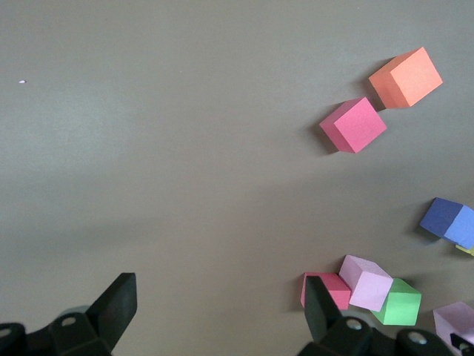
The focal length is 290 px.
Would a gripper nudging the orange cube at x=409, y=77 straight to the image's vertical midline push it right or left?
left
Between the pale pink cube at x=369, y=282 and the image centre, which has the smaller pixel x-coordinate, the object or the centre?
the centre
